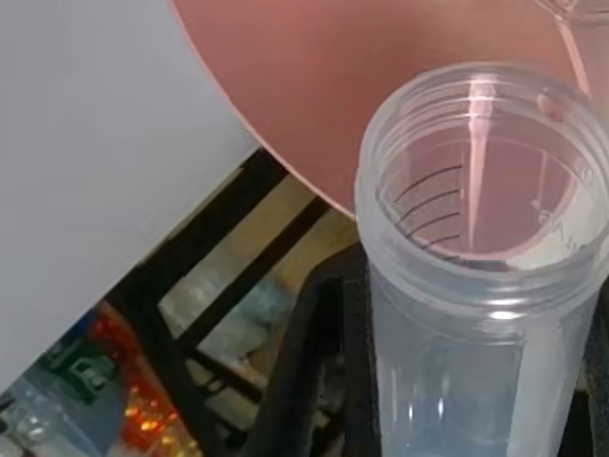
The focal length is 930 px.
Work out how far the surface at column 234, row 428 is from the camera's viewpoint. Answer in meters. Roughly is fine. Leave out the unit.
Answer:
1.73
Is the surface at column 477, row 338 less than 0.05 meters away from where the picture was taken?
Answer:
No
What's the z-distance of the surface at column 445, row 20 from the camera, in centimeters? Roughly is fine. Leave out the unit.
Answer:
32
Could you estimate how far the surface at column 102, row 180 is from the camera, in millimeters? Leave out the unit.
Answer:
417
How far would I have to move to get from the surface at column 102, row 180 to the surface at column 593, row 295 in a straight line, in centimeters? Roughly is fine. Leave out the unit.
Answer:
33
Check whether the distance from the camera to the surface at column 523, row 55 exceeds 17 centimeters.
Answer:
Yes
